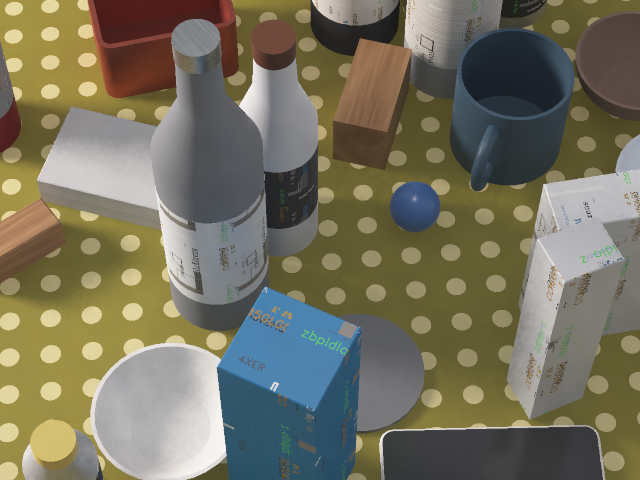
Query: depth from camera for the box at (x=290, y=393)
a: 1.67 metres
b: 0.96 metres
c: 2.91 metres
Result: b
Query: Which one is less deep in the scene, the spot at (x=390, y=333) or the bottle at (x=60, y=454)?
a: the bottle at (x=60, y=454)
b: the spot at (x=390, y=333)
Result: a
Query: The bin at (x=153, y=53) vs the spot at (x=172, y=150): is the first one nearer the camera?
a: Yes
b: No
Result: b
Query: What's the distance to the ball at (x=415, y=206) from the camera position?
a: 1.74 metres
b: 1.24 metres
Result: b
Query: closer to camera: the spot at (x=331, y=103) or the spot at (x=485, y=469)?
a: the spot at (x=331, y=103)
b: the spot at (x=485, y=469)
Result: b
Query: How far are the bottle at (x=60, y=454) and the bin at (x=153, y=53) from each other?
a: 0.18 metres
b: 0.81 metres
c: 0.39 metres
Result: c
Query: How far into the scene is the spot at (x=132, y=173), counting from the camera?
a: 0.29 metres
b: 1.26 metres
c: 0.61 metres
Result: b
